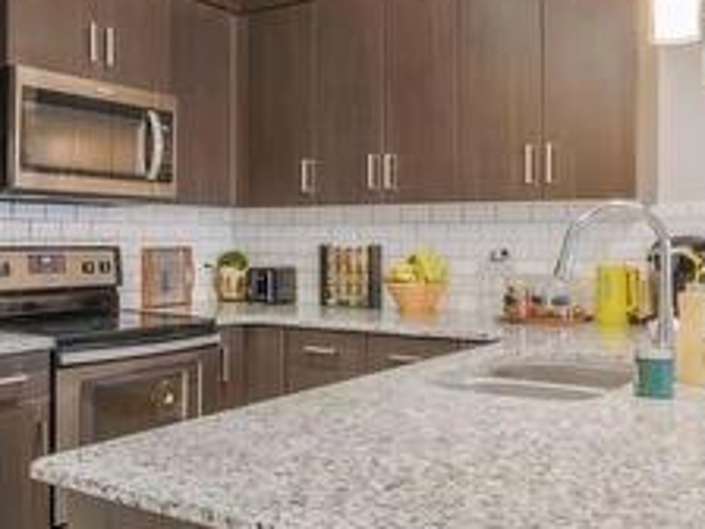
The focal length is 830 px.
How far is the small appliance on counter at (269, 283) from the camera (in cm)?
383.2
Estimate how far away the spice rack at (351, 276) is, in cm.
371.1
